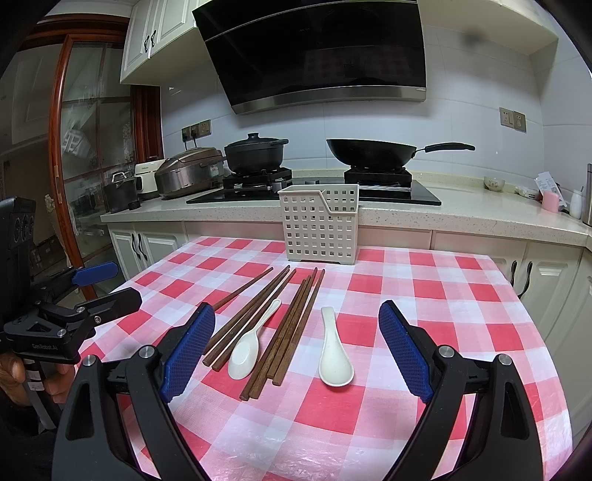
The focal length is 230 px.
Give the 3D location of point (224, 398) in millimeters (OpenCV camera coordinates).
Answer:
(-75, 159, 188)

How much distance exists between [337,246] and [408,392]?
11.84 inches

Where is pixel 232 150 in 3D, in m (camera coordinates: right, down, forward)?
(-0.236, -0.344, 0.758)

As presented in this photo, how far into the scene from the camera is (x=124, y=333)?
268 mm

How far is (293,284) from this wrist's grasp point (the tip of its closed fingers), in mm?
266

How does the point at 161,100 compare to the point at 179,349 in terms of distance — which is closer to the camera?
the point at 179,349

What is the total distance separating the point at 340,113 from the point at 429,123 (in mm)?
414

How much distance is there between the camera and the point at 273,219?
555 millimetres

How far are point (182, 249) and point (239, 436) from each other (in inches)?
21.54

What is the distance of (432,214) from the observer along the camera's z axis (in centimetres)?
41.5

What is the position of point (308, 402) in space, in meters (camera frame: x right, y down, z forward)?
(0.010, 0.153, 0.183)

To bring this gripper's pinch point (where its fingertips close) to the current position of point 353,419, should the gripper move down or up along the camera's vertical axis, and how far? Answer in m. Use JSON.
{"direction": "down", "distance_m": 0.124}

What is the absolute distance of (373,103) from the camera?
0.847 metres

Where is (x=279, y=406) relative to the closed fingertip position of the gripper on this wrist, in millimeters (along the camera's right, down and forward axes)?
(-18, 120, 52)

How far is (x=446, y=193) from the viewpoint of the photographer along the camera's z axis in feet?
2.023

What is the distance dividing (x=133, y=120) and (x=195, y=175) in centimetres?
90.1

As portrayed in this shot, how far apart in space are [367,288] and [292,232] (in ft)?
0.606

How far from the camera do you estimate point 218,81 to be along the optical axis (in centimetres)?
102.9

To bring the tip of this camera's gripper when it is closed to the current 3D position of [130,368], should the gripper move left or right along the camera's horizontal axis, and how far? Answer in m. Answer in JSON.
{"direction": "left", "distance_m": 0.062}

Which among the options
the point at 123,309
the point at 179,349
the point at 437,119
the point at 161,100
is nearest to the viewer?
the point at 179,349

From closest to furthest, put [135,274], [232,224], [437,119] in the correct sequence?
[232,224] < [437,119] < [135,274]

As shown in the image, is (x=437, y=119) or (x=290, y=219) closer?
(x=290, y=219)

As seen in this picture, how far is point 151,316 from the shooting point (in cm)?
31.5

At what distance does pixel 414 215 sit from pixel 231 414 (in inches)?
18.26

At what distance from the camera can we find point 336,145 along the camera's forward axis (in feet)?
2.108

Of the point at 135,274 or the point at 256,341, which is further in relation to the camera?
the point at 135,274

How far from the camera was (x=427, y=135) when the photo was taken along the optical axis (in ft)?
2.685
